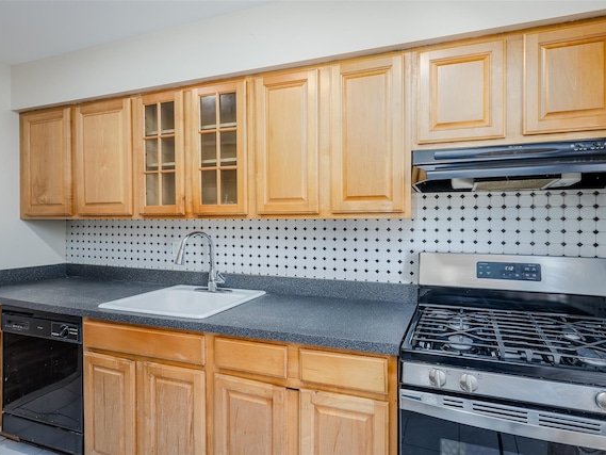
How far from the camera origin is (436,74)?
4.91 feet

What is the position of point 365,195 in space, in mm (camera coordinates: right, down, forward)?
(287, -145, 1620)

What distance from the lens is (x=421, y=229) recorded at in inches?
72.0

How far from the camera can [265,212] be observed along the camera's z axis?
1.82 meters

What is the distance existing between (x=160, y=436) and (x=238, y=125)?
4.98 feet

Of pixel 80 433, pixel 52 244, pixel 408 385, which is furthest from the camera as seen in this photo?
pixel 52 244

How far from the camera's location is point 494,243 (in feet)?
5.57

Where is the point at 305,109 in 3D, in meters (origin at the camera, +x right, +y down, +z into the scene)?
(0.01, -0.57, 1.72)

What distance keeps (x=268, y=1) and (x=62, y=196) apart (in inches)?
69.8

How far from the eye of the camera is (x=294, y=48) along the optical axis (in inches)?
66.9

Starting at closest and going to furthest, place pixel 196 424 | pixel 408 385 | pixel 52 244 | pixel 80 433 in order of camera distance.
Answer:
pixel 408 385
pixel 196 424
pixel 80 433
pixel 52 244

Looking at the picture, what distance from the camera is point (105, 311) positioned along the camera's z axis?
5.72 feet

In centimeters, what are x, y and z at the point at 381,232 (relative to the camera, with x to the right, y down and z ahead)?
(42, 3, 190)

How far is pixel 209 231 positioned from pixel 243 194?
0.60 metres

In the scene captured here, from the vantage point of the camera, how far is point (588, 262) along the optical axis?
4.95 feet

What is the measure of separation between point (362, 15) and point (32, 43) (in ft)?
6.48

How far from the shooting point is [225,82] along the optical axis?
189cm

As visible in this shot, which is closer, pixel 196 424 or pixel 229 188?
pixel 196 424

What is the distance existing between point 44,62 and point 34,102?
0.27 meters

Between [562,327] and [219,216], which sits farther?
[219,216]

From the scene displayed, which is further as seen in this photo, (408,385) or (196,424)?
(196,424)

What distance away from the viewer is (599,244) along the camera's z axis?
1545 millimetres

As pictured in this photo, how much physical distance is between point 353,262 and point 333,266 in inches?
4.5
